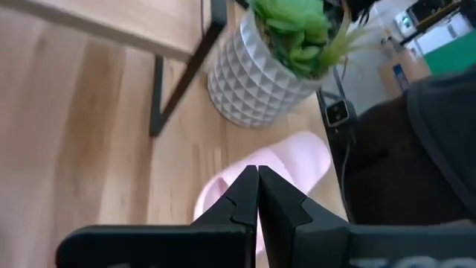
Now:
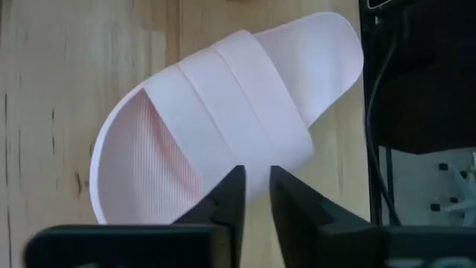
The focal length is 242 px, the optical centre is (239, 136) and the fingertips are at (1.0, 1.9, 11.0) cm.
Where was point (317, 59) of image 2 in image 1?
[304, 158]
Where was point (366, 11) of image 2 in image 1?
[328, 127]
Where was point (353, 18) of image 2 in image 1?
[322, 130]
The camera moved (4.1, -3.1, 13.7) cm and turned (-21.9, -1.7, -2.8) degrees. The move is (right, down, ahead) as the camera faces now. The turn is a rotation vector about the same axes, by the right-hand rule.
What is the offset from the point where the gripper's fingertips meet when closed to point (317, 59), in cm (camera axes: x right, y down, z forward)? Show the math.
Match in image 1: (304, 158)
Lens distortion: small
Without the rotation = (304, 158) rotated by (21.9, 1.7, 2.8) degrees = (316, 67)
Disparity in y = 67 - 59 = 8 px, too small to triangulate
Depth by eye ≈ 17.9 cm
Right of the camera = (x - centre x) * depth / focal length = (317 - 239) * 17.9 / 242 = 5.8 cm
Down from the camera = (y - centre y) * depth / focal length = (59 - 136) * 17.9 / 242 = -5.7 cm
Offset = (right, down, depth) - fingertips = (5.8, -5.7, 17.9) - (1.0, 1.9, 11.0) = (4.8, -7.6, 6.9) cm
Would closing now pinch that exact spot? no
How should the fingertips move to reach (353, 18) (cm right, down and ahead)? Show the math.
Match in image 1: (322, 130)
Lens distortion: small, but the shift is too small to rely on once the turn is undone
Depth by eye ≈ 27.9 cm
Right of the camera ≈ 13.3 cm
Down from the camera ≈ -13.8 cm
Offset = (right, down, depth) - fingertips = (13.3, -13.8, 27.9) - (1.0, 1.9, 11.0) = (12.3, -15.7, 16.9) cm
Would closing now pinch that exact spot? no
